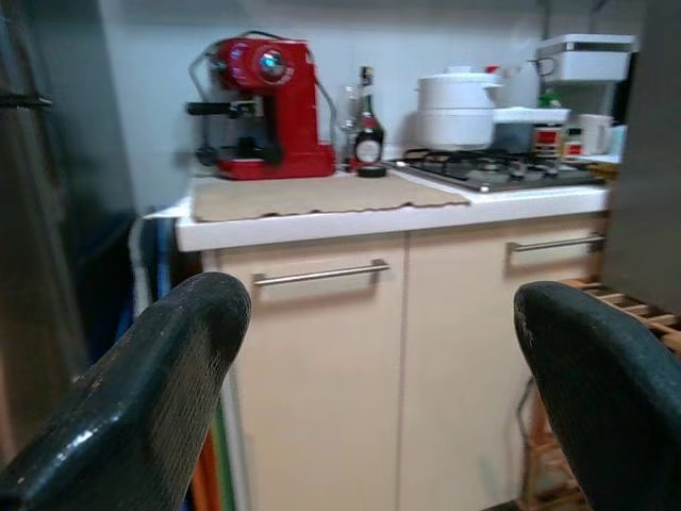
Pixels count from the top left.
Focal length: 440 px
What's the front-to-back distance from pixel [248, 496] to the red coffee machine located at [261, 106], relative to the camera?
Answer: 19.2 centimetres behind.
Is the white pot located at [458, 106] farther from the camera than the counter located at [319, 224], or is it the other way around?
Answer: The white pot is deeper.
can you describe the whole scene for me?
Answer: it's a kitchen seen from between two black gripper fingers. a white counter sits on pale cabinets with metal handles, and it holds several appliances, a bottle and some cookware. the wall behind is light coloured, and there's some wooden slatted furniture at the lower right.
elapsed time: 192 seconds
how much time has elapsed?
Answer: 192 seconds
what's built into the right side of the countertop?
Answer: it's a gas stove with black grates.
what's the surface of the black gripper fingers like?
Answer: they look dark and shiny, with a fine mesh-like texture on their inner sides.
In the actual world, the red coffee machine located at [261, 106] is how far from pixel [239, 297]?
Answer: Looks like 95.2 centimetres.
